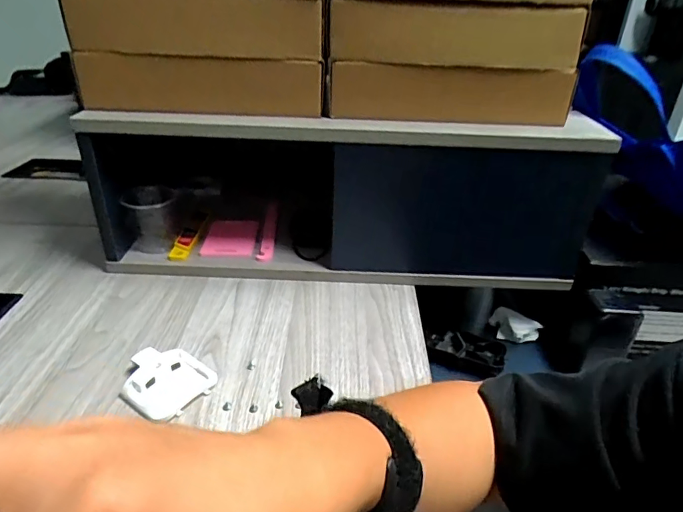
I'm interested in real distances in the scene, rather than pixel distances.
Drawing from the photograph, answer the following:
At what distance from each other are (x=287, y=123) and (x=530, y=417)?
0.379 metres

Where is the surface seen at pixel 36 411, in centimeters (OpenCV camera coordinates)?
(-27.3, 13.9, 42.8)

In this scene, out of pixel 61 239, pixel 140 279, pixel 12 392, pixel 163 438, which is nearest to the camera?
pixel 163 438

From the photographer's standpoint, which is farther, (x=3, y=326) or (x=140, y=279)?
(x=140, y=279)

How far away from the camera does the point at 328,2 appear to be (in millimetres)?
511

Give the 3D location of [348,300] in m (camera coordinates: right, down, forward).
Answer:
(0.009, 0.054, 0.582)

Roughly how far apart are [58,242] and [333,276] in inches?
15.34

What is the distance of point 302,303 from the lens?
57.5 centimetres

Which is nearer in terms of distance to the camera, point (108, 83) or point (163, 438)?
point (163, 438)

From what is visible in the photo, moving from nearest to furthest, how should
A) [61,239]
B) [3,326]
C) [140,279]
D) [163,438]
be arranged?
[163,438], [3,326], [140,279], [61,239]

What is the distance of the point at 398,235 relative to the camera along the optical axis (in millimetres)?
601

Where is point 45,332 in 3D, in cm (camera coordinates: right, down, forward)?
(-31.9, 8.2, 51.4)

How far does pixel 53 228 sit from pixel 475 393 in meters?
0.643

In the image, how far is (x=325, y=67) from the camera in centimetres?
53.2

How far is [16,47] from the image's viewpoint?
1.468 m

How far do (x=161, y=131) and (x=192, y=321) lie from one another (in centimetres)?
21.2

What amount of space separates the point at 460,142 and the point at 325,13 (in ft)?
0.661

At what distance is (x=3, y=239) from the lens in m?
0.676

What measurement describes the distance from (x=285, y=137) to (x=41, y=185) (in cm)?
53.7

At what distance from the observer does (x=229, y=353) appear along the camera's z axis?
49.6 cm

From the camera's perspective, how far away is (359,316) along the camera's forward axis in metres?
0.555

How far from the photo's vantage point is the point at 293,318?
0.550 meters

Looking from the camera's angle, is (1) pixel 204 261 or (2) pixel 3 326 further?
(1) pixel 204 261
